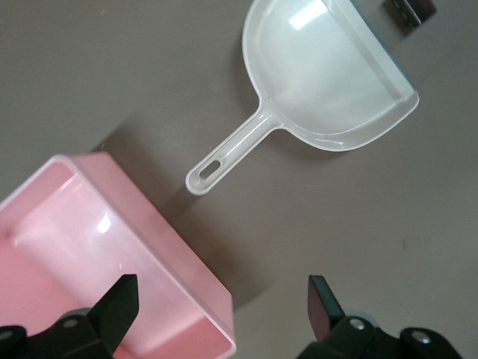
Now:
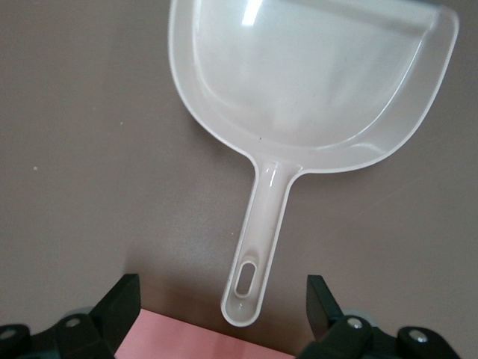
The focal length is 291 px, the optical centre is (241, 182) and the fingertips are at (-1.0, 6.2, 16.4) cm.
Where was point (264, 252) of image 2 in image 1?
[229, 161]
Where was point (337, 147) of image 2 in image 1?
[309, 133]
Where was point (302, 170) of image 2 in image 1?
[283, 126]
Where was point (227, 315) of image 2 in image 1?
[188, 182]
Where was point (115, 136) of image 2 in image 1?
[175, 31]
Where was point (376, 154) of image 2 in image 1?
[333, 146]
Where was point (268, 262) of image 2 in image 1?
[228, 168]
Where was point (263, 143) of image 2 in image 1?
[268, 100]
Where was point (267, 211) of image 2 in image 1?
[247, 139]
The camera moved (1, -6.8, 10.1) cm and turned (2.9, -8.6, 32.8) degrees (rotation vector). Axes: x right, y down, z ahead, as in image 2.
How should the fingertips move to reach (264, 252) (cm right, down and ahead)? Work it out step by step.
Same point in image 1: (229, 161)
Lens distortion: small
Without the rotation = (229, 161) rotated by (-2.9, 8.6, -32.8) degrees = (265, 173)
Disparity in y = 173 - 252 = -79 px
Pixels from centre = 173 - 182 = -9 px
Depth = (focal length * move down - pixels from centre * move ahead) / disparity = (291 * (-6.8) - (-9) * 10.1) / (-79) = (-1978.8 - (-90.9)) / (-79) = -1887.9 / (-79) = 23.9 cm
Right of the camera = (x - centre x) * depth / focal length = (264 - 241) * 23.9 / 291 = 1.9 cm
Down from the camera = (y - centre y) * depth / focal length = (252 - 182) * 23.9 / 291 = 5.7 cm
From the fingertips = (right, down, depth) - fingertips = (1.9, 5.7, 23.9) - (-1.0, 6.2, 16.4) = (2.9, -0.5, 7.5) cm
If I closed now, would that point be between the fingertips? no
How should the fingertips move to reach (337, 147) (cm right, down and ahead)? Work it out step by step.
Same point in image 1: (309, 133)
Lens distortion: small
Without the rotation = (309, 133) rotated by (-2.9, 8.6, -32.8) degrees = (319, 104)
Disparity in y = 104 - 147 = -43 px
Pixels from centre = 104 - 182 = -78 px
Depth = (focal length * move down - pixels from centre * move ahead) / disparity = (291 * (-6.8) - (-78) * 10.1) / (-43) = (-1978.8 - (-787.8)) / (-43) = -1191 / (-43) = 27.7 cm
Right of the camera = (x - centre x) * depth / focal length = (337 - 241) * 27.7 / 291 = 9.1 cm
Down from the camera = (y - centre y) * depth / focal length = (147 - 182) * 27.7 / 291 = -3.3 cm
From the fingertips = (right, down, depth) - fingertips = (9.1, -3.3, 27.7) - (-1.0, 6.2, 16.4) = (10.1, -9.5, 11.3) cm
If I closed now, would that point be between the fingertips? no
